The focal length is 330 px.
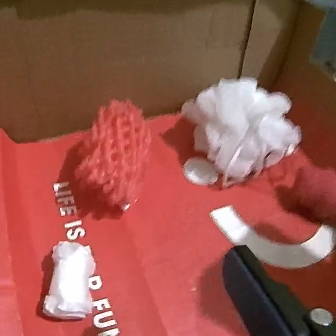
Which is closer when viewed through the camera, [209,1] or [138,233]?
[138,233]

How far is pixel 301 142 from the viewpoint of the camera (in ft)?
1.100

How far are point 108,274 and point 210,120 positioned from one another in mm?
146

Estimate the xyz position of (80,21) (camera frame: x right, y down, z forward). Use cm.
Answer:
(-6.2, -11.0, 22.1)

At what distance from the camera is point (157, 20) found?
249 mm

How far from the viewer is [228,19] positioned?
27.8 centimetres

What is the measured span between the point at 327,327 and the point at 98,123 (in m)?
0.201

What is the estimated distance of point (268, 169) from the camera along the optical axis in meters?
0.301

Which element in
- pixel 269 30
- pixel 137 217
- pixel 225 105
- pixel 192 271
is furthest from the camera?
pixel 269 30

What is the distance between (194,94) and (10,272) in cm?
24.0

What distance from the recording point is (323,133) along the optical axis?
32.3 centimetres

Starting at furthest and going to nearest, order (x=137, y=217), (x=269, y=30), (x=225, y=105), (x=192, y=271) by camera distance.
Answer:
(x=269, y=30) > (x=225, y=105) > (x=137, y=217) > (x=192, y=271)

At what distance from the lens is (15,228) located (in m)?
0.206

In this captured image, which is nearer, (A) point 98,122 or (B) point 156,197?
(A) point 98,122

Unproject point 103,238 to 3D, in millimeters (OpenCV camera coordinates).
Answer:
(-45, 50, 226)

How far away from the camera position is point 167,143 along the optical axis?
11.95 inches

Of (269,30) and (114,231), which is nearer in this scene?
(114,231)

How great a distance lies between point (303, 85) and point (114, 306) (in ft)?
0.967

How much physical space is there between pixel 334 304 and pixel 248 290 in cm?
17.2

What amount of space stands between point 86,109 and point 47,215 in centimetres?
10.4

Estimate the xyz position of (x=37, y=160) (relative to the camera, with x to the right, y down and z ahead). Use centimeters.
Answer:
(-11.2, -0.7, 26.6)

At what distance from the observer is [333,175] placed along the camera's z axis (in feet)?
0.855

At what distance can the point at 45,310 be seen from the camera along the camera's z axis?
0.165m
